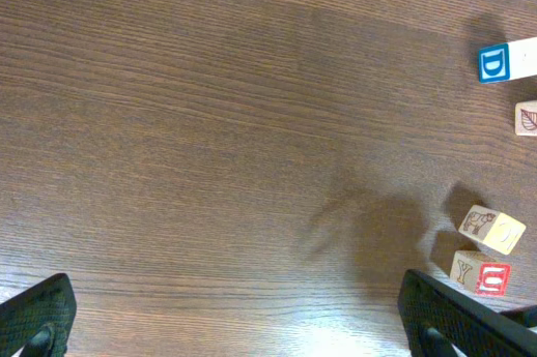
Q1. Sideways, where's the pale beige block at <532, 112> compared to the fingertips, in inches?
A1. 10.1 in to the right.

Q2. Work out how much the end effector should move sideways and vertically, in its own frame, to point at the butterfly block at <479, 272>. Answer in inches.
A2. 8.4 in to the right; 5.5 in down.

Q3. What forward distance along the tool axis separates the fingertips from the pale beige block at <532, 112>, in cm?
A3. Around 21.6 cm.

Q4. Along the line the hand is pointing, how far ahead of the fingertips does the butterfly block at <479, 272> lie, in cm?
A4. Around 15.6 cm.

